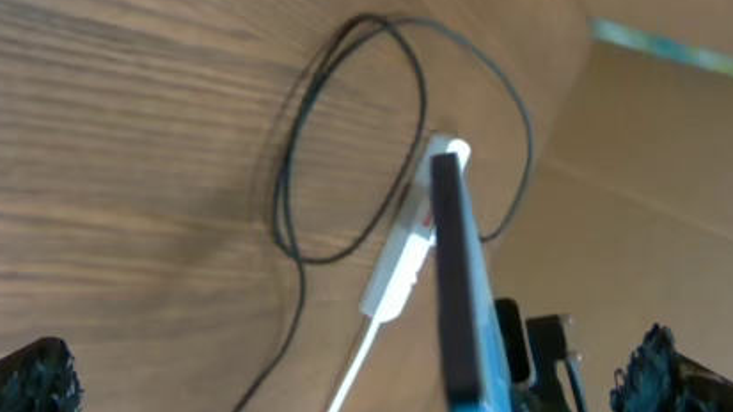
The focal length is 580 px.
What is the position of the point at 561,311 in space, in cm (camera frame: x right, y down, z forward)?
(30.0, 16.1, 90.2)

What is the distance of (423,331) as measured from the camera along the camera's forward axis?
81.6 centimetres

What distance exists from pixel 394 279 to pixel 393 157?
0.453 feet

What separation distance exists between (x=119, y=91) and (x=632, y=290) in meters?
0.791

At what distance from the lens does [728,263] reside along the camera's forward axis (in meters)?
0.799

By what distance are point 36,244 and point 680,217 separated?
82.4 cm

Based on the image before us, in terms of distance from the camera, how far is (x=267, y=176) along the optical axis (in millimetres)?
406

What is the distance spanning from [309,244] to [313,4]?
0.203m

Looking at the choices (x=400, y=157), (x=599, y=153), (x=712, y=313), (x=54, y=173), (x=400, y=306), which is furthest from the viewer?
(x=599, y=153)

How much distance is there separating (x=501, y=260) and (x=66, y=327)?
0.741m

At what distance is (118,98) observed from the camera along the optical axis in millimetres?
286

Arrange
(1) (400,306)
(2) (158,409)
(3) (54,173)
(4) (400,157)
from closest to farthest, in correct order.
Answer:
(3) (54,173) → (2) (158,409) → (4) (400,157) → (1) (400,306)

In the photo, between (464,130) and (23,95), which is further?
(464,130)

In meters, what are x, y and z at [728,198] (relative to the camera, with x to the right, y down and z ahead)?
(0.504, -0.012, 0.804)

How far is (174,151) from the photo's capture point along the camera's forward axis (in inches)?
12.98

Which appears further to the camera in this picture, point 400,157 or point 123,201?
point 400,157

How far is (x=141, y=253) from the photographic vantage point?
1.127 ft

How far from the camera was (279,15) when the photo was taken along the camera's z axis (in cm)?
34.8

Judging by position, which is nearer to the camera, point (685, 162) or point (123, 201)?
point (123, 201)

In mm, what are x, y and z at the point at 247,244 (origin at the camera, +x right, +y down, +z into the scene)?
(-86, 27, 421)

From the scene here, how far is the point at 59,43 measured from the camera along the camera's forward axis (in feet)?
0.821

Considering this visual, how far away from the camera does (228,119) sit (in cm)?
35.2

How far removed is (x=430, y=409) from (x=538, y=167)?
45.2cm
